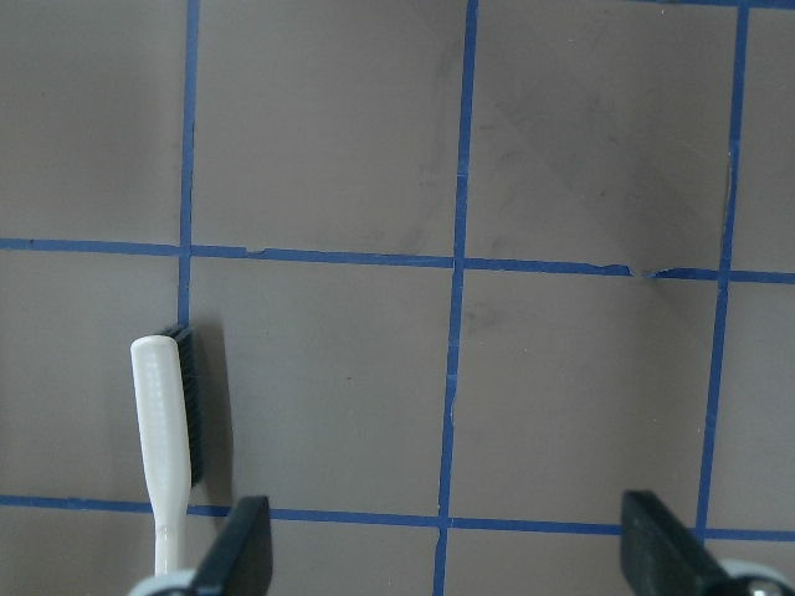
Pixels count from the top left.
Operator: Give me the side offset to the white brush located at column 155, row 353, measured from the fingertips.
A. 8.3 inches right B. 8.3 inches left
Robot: B.
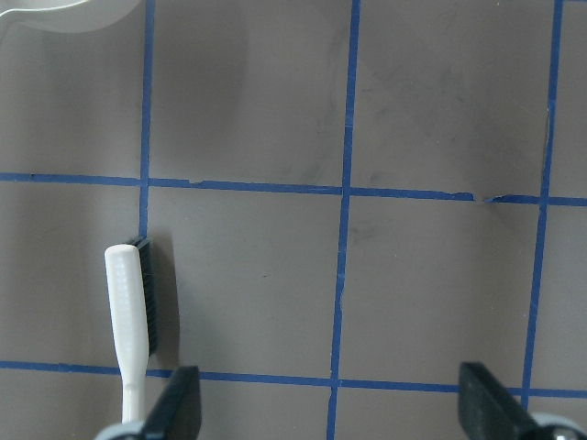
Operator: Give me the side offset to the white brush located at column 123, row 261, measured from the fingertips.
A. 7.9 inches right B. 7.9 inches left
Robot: B.
